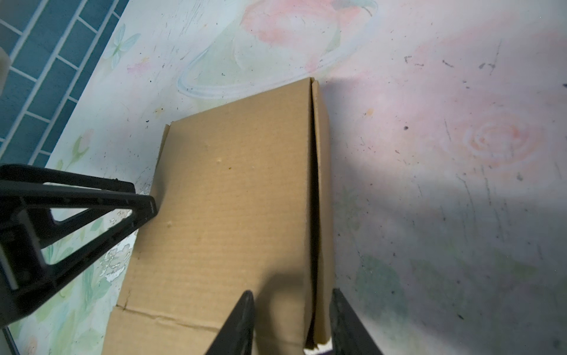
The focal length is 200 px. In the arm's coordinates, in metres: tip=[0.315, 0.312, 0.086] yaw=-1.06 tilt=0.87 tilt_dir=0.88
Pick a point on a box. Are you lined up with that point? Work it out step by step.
Box: at (239, 233)
Spot straight below the gripper: (287, 300)
Gap right in the picture ~ -0.033 m
Gap up in the picture ~ 0.031 m
Picture right, in the arm's axes = (cos(yaw), sin(yaw)) = (cos(-1.06), sin(-1.06)) = (0.489, -0.872)
Picture up, in the arm's axes = (-sin(yaw), cos(yaw)) = (0.872, 0.489)
Move = gap right * picture right + gap up * picture up = -0.033 * (0.489, -0.872) + 0.031 * (0.872, 0.489) = (0.011, 0.044) m
Goal = tip + move = (0.315, 0.312) + (0.011, 0.044) = (0.326, 0.356) m
Distance to move = sqrt(0.011**2 + 0.044**2) = 0.045 m
Lined up (within 0.02 m)? 0.045 >= 0.02, so no
